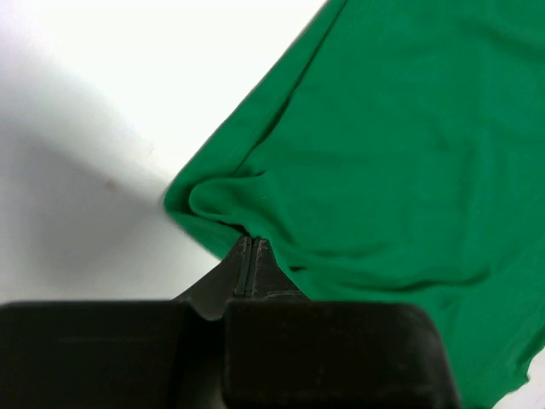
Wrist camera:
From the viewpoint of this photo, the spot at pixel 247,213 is 225 millimeters away.
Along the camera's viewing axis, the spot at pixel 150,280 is 216 millimeters out.
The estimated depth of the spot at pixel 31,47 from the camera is 152 millimeters.
